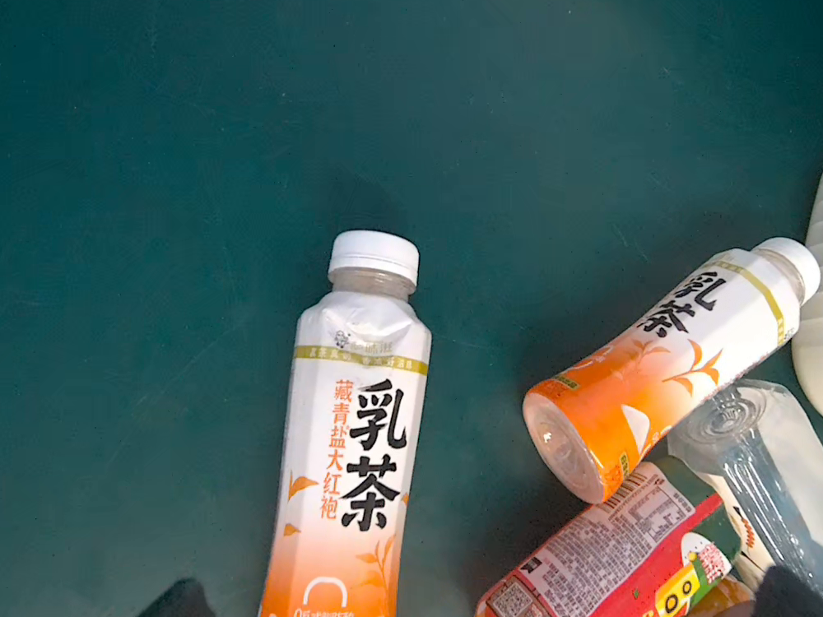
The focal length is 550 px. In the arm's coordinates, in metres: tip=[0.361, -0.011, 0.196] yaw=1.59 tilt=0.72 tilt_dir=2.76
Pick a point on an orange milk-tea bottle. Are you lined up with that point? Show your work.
Orange milk-tea bottle: pixel (347, 464)
Where the gripper would land, going straight down: (360, 474)
Gap right in the picture ≈ -0.006 m
Gap up in the picture ≈ 0.004 m
Picture right, in the arm's axes = (cos(yaw), sin(yaw)) = (cos(1.59), sin(1.59)) = (-0.019, 1.000)
Picture up, in the arm's axes = (-sin(yaw), cos(yaw)) = (-1.000, -0.019)
Move = gap right · picture right + gap up · picture up = -0.006 · (-0.019, 1.000) + 0.004 · (-1.000, -0.019) = (-0.004, -0.006) m
New position = tip + move = (0.361, -0.011) + (-0.004, -0.006) = (0.357, -0.017) m
Distance to move = √((-0.004)² + (-0.006)²) = 0.007 m
Lined up (within 0.02 m)? 0.007 < 0.02, so yes
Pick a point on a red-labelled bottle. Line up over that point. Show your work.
Red-labelled bottle: pixel (611, 575)
Where the gripper would land, going straight down: (360, 474)
Gap right in the picture ≈ 0.110 m
Gap up in the picture ≈ -0.046 m
Picture right, in the arm's axes = (cos(yaw), sin(yaw)) = (cos(1.59), sin(1.59)) = (-0.019, 1.000)
Picture up, in the arm's axes = (-sin(yaw), cos(yaw)) = (-1.000, -0.019)
Move = gap right · picture right + gap up · picture up = 0.110 · (-0.019, 1.000) + (-0.046) · (-1.000, -0.019) = (0.044, 0.111) m
New position = tip + move = (0.361, -0.011) + (0.044, 0.111) = (0.405, 0.100) m
Distance to move = √(0.044² + 0.111²) = 0.119 m
Lined up before moving (within 0.02 m)? 0.119 ≥ 0.02, so no
